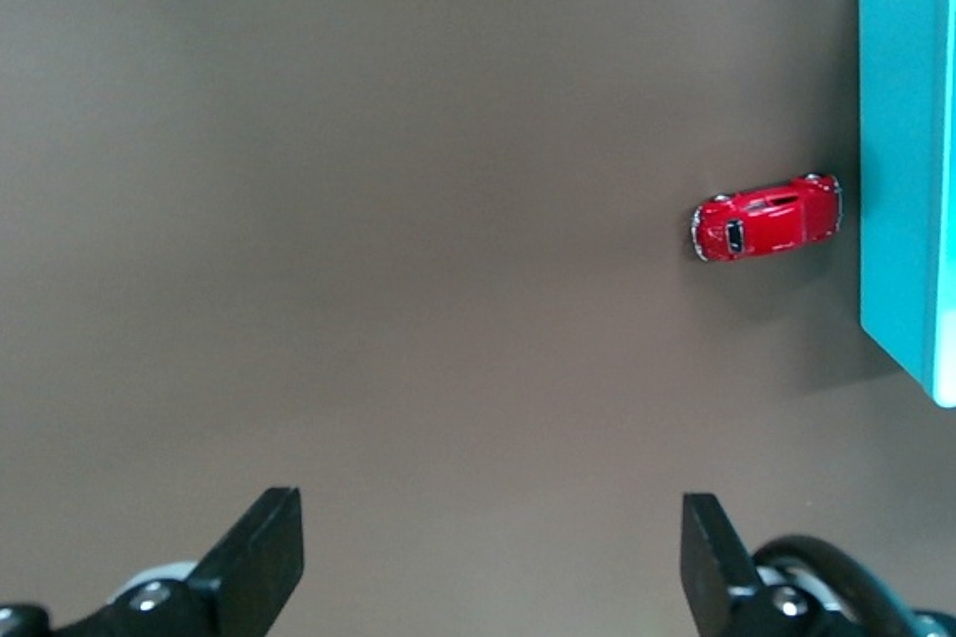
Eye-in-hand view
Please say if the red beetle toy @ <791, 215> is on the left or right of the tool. right
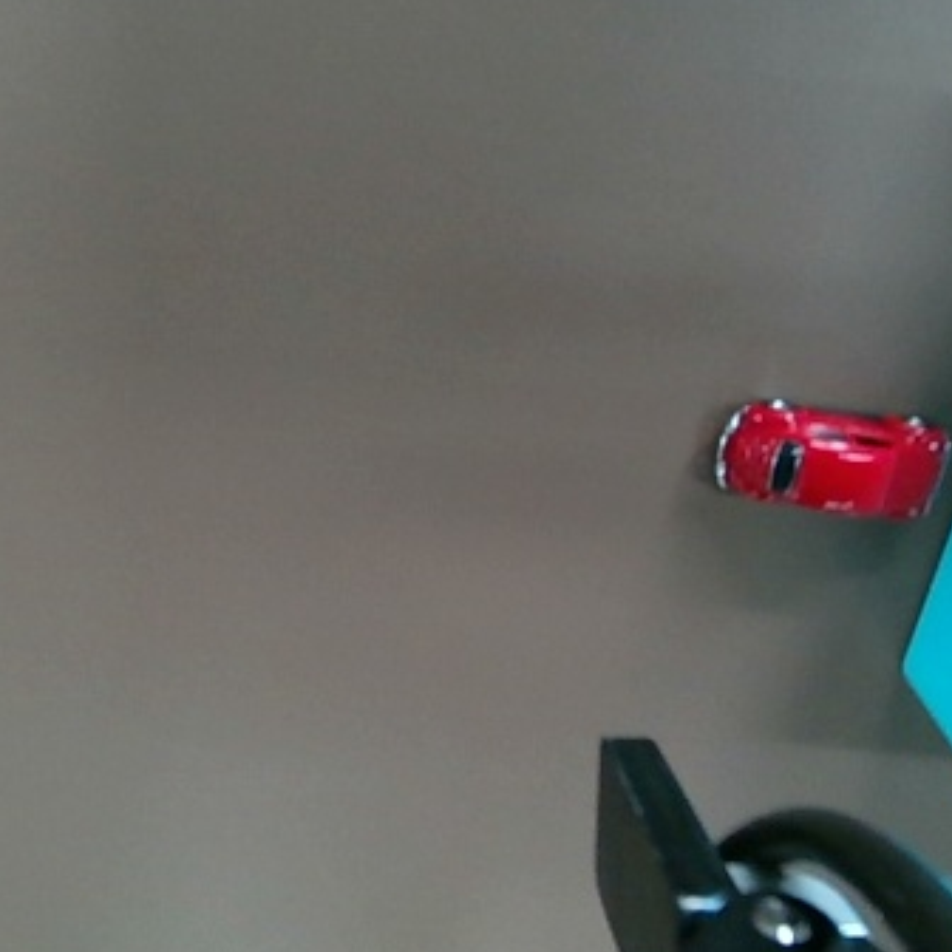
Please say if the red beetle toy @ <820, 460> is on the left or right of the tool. right
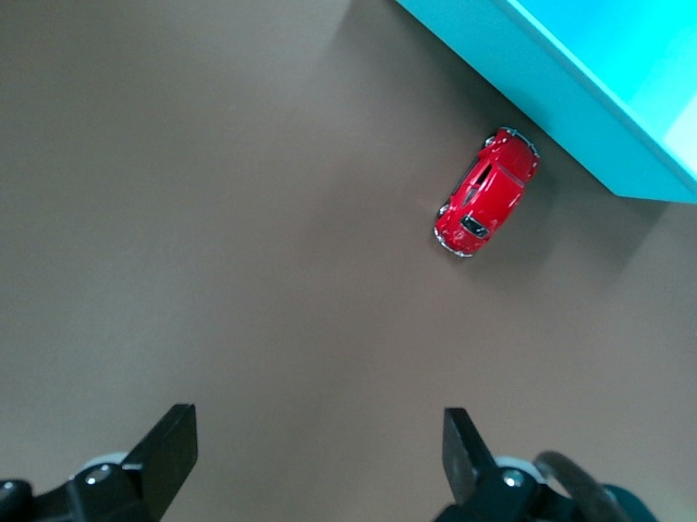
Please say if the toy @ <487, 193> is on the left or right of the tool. right
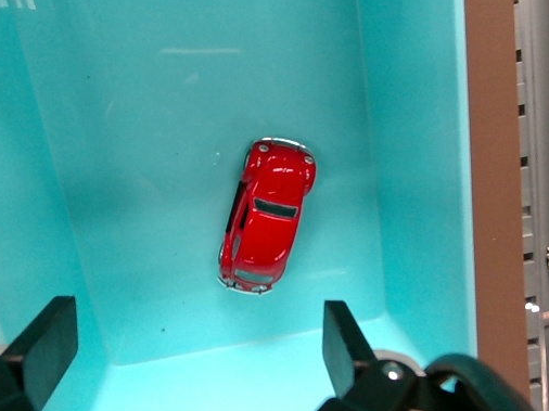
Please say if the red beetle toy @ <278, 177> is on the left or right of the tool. right
